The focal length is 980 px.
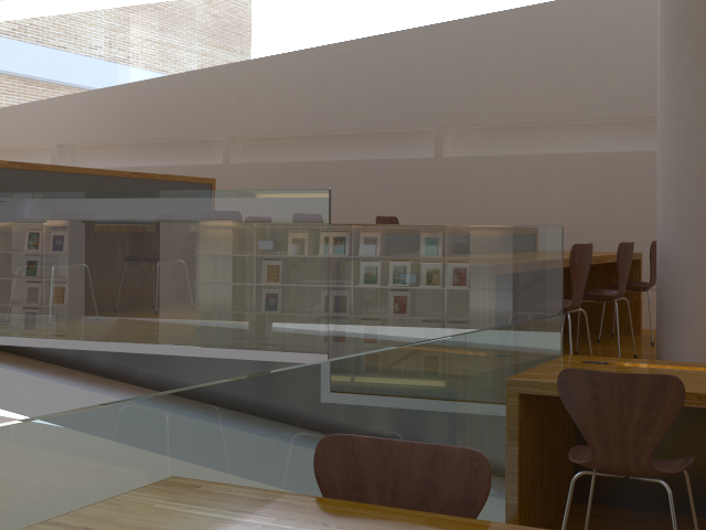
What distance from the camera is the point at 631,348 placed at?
627cm

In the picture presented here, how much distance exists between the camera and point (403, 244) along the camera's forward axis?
439 centimetres

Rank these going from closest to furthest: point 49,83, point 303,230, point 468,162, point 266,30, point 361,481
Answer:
point 361,481, point 303,230, point 468,162, point 266,30, point 49,83

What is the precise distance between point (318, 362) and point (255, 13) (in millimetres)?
7257

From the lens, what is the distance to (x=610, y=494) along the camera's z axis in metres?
4.00

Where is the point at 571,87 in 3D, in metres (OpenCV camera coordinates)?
(1.76, -1.42, 7.75)

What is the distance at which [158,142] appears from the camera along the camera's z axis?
394 inches

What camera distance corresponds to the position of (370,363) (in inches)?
110

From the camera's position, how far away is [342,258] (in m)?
4.52

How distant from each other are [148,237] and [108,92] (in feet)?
18.1

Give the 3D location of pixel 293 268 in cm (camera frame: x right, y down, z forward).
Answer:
(-28, 2, 462)

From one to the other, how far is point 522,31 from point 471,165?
1.17m

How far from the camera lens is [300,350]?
182 inches

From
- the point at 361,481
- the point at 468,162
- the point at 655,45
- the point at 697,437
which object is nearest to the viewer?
the point at 361,481

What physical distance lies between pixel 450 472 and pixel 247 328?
2885mm

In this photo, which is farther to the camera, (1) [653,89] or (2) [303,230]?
(1) [653,89]

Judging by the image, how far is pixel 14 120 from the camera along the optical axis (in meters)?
10.6

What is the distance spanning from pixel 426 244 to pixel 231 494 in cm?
254

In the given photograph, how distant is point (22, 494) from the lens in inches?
70.9

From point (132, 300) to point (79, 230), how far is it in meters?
0.48

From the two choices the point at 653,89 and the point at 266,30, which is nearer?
the point at 653,89

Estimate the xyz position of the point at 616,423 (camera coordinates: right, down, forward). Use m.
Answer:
(0.80, 0.48, 2.98)

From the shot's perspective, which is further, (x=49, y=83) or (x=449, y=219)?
(x=49, y=83)
